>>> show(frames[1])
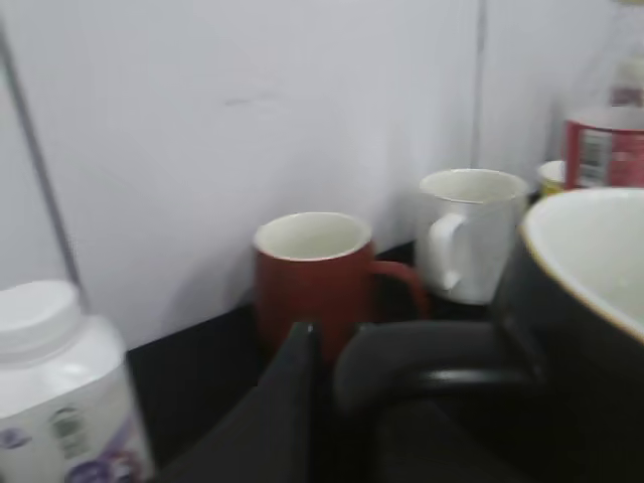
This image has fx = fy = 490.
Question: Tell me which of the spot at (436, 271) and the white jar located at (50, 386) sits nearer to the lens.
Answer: the white jar located at (50, 386)

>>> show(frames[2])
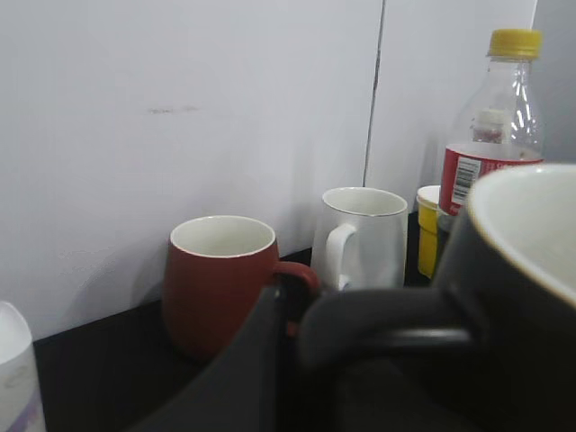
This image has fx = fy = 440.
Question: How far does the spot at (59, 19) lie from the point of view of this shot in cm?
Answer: 31.7 cm

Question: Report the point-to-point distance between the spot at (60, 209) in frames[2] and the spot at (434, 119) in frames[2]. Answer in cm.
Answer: 59.2 cm

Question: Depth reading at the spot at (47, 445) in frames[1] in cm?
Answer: 19.9 cm

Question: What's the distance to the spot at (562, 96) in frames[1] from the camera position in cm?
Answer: 60.3 cm

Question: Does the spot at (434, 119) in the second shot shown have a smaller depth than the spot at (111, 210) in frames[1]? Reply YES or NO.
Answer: NO

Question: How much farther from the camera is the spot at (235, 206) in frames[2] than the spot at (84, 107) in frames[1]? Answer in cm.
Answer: 17.2 cm

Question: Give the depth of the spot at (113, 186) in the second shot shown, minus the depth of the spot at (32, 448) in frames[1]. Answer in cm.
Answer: 18.3 cm

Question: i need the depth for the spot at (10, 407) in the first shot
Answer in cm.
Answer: 19.1 cm

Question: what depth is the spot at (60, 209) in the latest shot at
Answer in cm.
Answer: 35.3 cm

